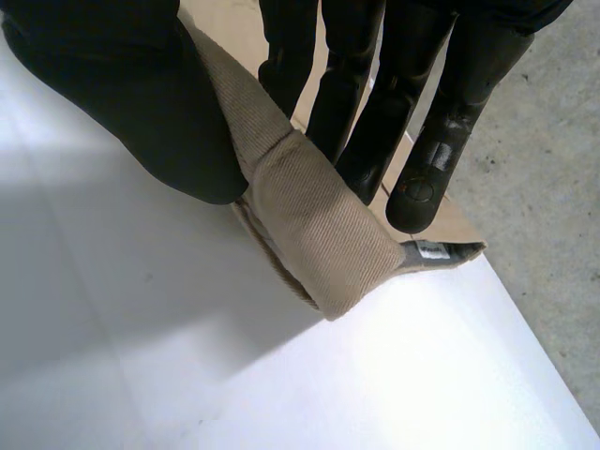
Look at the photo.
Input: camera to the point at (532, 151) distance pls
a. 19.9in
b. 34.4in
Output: a. 19.9in
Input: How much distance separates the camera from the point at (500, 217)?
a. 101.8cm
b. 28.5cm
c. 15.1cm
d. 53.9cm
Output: d. 53.9cm
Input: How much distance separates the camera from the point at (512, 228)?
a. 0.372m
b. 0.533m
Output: b. 0.533m
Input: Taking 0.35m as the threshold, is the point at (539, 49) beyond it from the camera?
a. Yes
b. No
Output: a. Yes
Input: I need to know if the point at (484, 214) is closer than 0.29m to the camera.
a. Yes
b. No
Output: b. No
